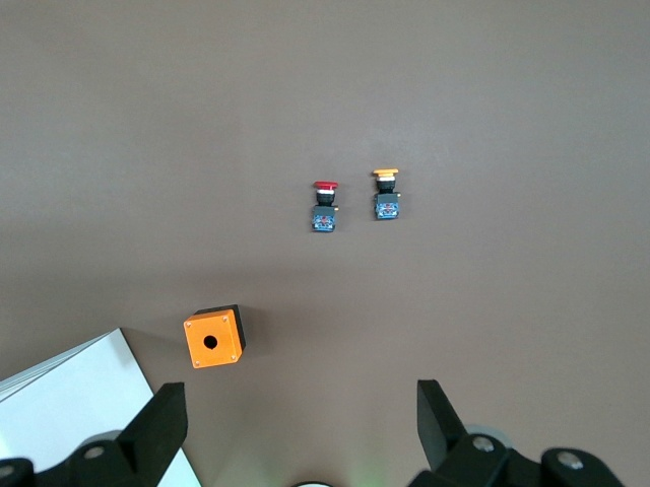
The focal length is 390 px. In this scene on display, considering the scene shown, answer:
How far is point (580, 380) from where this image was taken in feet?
2.189

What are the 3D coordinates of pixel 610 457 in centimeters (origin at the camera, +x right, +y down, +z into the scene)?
(49.8, 37.3, 68.4)

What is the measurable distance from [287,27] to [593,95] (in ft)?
1.596

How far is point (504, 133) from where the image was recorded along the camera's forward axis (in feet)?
2.022

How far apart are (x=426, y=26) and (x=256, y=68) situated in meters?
0.269

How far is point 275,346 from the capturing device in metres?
0.671

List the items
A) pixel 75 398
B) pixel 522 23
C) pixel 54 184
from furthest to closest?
pixel 54 184 → pixel 522 23 → pixel 75 398

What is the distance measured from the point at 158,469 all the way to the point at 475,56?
0.664 meters

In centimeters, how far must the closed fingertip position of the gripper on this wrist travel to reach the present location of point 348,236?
48.8

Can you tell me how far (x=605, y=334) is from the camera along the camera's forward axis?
2.150 feet

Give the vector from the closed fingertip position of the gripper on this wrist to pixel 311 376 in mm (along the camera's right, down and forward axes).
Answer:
(-17, 168, 513)

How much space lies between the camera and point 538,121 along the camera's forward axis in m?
0.613

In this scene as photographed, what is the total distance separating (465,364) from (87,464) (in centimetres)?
65.9

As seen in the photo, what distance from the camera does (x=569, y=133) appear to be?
2.014ft

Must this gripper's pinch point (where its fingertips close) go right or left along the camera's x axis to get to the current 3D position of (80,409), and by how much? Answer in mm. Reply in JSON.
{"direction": "left", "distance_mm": 315}

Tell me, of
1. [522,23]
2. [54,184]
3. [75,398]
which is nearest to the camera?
[75,398]

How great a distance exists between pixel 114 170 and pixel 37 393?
346mm

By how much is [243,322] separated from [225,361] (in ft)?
0.254

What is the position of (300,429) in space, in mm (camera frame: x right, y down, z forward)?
(-48, 326, 691)

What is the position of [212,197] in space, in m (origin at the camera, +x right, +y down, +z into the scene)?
(-0.187, -0.078, 0.641)

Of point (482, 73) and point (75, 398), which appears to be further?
point (482, 73)

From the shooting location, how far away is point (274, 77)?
61.4 cm

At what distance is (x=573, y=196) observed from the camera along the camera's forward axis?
62.7 centimetres

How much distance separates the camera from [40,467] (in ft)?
1.408

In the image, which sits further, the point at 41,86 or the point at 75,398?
the point at 41,86

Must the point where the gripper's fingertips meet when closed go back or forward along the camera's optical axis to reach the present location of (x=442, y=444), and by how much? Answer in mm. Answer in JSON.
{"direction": "back", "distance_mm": 46}
